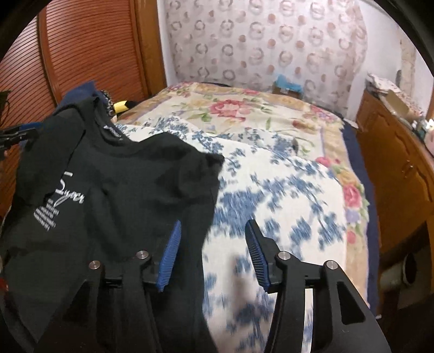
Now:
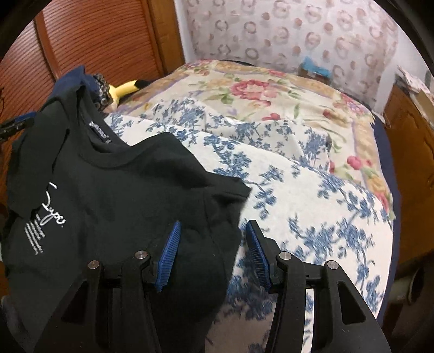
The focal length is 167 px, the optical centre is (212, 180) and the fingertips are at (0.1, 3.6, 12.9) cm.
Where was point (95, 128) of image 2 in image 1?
[110, 129]
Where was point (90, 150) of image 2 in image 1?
[104, 144]
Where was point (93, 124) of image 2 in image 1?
[107, 127]
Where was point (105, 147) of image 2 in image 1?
[118, 142]
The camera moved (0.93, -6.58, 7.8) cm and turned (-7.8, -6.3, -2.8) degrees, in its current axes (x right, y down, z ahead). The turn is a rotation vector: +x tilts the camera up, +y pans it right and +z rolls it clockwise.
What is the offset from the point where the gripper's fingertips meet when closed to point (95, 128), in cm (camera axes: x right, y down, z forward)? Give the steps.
Match in image 1: (110, 129)
Lens distortion: too large to triangulate
Depth ~ 19.2 cm
Right of the camera ~ -17.1 cm
Down from the camera ~ -7.6 cm
Offset = (right, down, depth) - fingertips = (-17.1, -7.6, 19.2) - (0.1, 3.6, 12.9) = (-17.2, -11.2, 6.3) cm
Would closing now pinch that exact spot? no
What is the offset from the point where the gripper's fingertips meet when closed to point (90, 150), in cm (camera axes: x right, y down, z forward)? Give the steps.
Match in image 1: (104, 144)
Lens distortion: too large to triangulate
Depth ~ 18.1 cm
Right of the camera ~ -16.7 cm
Down from the camera ~ -4.1 cm
Offset = (right, down, depth) - fingertips = (-16.7, -4.1, 18.1) - (0.1, 3.6, 12.9) = (-16.8, -7.7, 5.2) cm
Would closing now pinch that exact spot? no
